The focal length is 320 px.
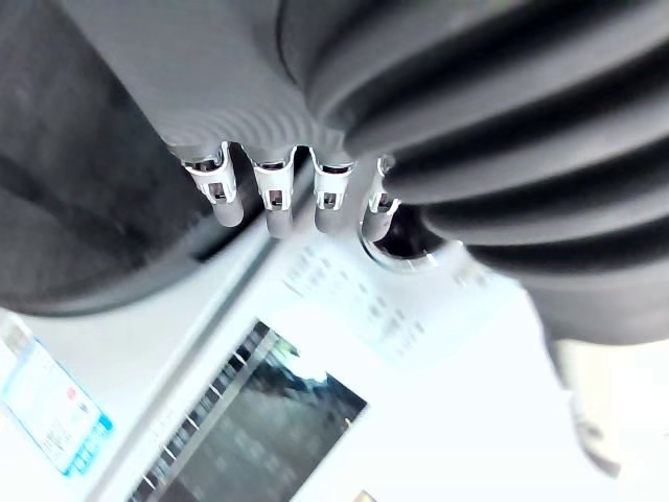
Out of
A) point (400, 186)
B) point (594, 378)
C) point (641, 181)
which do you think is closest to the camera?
point (641, 181)

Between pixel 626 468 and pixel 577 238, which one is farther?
pixel 626 468

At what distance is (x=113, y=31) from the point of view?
62 millimetres

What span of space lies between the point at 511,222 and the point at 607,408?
3.62 inches

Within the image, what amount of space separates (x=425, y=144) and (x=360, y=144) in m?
0.014

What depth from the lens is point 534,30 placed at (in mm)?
45

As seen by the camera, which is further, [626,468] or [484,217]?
[626,468]

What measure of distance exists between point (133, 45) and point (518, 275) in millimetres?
100

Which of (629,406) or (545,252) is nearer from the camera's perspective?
(545,252)

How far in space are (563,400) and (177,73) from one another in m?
0.249

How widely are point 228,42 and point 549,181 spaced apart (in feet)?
0.224

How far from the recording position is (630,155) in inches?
2.13

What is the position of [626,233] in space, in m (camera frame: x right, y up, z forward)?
(0.060, 0.006, 0.068)

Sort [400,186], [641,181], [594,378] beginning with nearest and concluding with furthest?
[641,181]
[400,186]
[594,378]

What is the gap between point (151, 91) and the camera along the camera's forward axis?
0.252 ft

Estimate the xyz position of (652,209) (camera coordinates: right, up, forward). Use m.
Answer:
(0.051, 0.009, 0.053)

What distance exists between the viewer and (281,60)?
6.3 cm

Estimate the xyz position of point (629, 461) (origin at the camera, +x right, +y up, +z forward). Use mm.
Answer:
(109, -76, 119)

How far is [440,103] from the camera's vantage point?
56 mm

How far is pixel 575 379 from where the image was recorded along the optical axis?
0.348 feet

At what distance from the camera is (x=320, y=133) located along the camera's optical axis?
9.0 centimetres

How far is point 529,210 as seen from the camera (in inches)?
2.38

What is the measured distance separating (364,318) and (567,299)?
6.32 inches
